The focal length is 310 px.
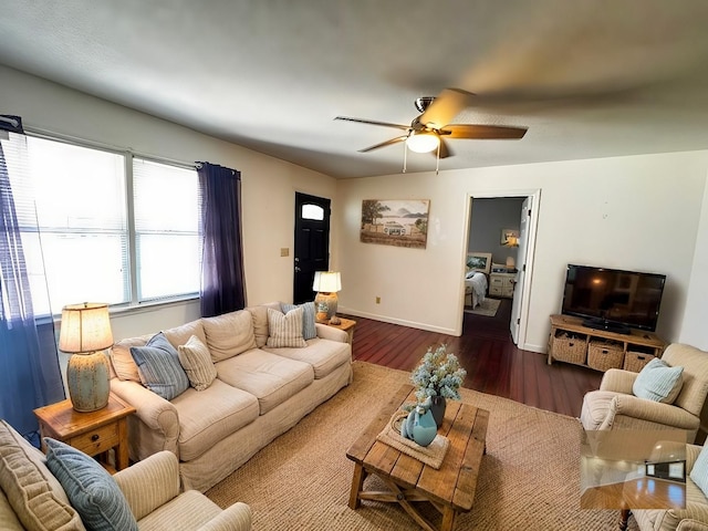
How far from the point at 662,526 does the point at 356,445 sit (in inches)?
51.8

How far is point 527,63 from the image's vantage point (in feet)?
5.54

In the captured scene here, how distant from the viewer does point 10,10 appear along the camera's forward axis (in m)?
1.44

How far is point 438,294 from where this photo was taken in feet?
15.9

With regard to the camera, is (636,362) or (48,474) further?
(636,362)

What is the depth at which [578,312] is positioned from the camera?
3.74 metres

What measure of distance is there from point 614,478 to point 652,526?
0.62 feet

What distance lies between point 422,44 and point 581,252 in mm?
3498

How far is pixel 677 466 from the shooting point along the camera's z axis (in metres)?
1.51

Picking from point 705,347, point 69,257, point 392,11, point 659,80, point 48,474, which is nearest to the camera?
point 48,474

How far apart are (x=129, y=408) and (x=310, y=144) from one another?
9.50 ft

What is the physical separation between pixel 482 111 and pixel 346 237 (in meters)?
3.56

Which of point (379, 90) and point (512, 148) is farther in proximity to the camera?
point (512, 148)

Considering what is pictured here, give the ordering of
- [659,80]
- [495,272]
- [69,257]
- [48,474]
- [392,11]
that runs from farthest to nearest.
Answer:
[495,272], [69,257], [659,80], [392,11], [48,474]

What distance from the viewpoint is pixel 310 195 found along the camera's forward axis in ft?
16.2

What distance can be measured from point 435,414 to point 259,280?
300 cm

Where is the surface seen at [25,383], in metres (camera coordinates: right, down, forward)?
(-2.19, 0.79, 2.04)

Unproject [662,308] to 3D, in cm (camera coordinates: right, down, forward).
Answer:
(351, 48, 347)

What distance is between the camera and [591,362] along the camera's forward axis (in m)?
3.55

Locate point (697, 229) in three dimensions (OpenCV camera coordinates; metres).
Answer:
(3.68, -0.39, 3.27)

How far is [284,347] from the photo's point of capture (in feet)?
9.43

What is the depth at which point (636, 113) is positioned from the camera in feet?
7.54
